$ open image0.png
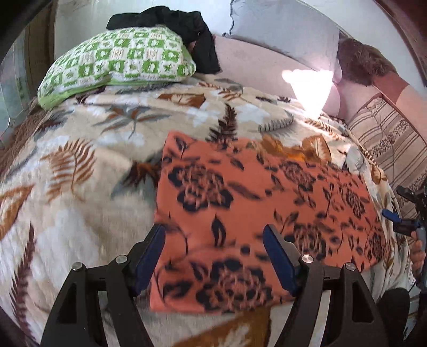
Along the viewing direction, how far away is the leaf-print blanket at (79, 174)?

192 millimeters

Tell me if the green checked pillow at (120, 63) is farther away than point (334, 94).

no

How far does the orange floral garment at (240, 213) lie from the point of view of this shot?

183 millimeters

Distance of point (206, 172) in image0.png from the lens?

211 millimeters

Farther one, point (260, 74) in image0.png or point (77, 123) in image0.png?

point (260, 74) in image0.png

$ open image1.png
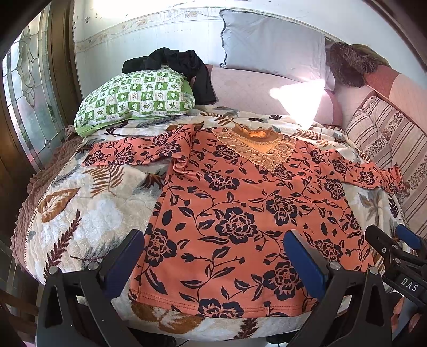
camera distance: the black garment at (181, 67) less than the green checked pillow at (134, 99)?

no

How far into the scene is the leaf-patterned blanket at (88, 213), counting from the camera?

281 millimeters

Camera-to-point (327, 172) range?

401 millimeters

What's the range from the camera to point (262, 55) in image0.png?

457 millimeters

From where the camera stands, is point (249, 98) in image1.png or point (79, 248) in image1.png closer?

point (79, 248) in image1.png

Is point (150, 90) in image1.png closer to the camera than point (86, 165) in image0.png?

no

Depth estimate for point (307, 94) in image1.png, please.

600 millimeters

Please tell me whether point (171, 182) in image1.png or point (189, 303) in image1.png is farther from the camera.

point (171, 182) in image1.png

